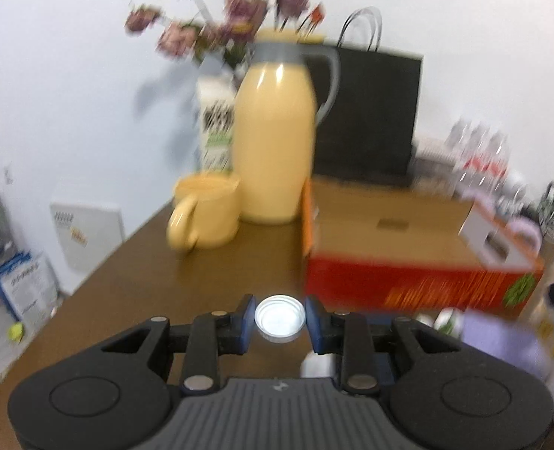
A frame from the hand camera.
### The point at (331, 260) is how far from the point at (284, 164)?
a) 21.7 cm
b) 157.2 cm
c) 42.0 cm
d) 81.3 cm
a

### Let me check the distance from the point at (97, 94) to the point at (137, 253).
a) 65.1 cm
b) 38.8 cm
a

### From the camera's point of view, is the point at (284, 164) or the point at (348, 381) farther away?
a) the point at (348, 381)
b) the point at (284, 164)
b

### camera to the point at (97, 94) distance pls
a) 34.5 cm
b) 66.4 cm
b

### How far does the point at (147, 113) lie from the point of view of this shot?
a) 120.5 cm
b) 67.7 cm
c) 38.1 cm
b

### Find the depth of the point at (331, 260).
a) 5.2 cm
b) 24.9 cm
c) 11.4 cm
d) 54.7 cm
b

